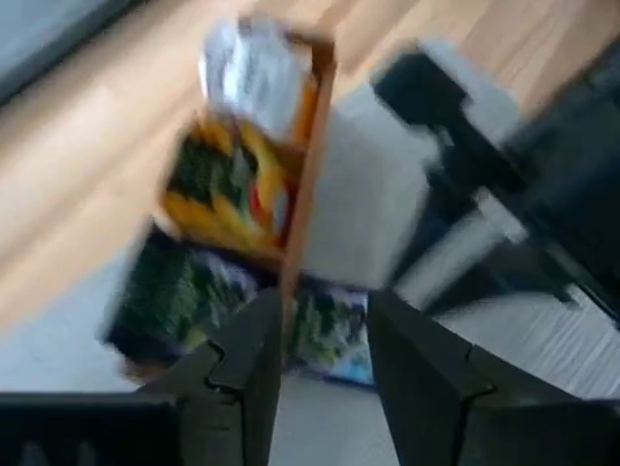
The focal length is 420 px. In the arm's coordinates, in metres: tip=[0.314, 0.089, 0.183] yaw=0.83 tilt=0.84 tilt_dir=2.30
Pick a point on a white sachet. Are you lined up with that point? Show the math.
White sachet: pixel (252, 72)
Going straight down, the gripper lands at: (283, 398)
Gap right in the picture ≈ -0.028 m
Gap up in the picture ≈ 0.189 m
Picture right, in the arm's axes = (cos(yaw), sin(yaw)) = (cos(0.83), sin(0.83)) = (0.675, 0.738)
Picture up, in the arm's axes = (-sin(yaw), cos(yaw)) = (-0.738, 0.675)
Move = gap right × picture right + gap up × picture up = -0.028 × (0.675, 0.738) + 0.189 × (-0.738, 0.675) = (-0.158, 0.107) m
New position = tip + move = (0.314, 0.089) + (-0.158, 0.107) = (0.156, 0.196) m
Distance to move = √((-0.158)² + 0.107²) = 0.191 m
Lined up (within 0.02 m)? 0.191 ≥ 0.02, so no
